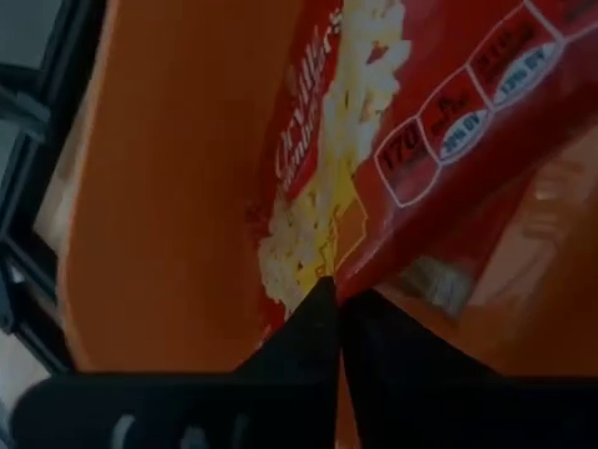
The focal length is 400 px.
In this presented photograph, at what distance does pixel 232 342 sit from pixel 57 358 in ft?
0.69

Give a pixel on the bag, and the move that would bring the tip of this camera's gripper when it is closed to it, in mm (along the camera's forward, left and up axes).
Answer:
[405, 137], offset (-18, -12, 40)

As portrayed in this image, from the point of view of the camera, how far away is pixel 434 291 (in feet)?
0.67

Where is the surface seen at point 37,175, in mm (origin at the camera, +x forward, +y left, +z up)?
(295, 190, 36)

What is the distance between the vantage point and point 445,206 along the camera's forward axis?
0.09m

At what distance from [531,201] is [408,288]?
0.07 metres

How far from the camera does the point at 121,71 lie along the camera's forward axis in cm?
12.4

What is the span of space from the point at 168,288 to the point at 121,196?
0.152 ft

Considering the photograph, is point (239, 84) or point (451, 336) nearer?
point (239, 84)

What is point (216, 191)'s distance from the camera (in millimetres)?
183

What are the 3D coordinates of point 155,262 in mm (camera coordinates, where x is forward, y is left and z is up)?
(167, 59, -16)

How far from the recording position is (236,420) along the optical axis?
35 mm

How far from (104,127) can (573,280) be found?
0.663ft

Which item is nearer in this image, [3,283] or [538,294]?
[538,294]

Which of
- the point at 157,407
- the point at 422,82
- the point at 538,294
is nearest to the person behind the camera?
the point at 157,407

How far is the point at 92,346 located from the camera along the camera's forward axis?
145 millimetres

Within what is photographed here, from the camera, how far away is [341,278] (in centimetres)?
9.9

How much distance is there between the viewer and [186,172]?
0.542 feet
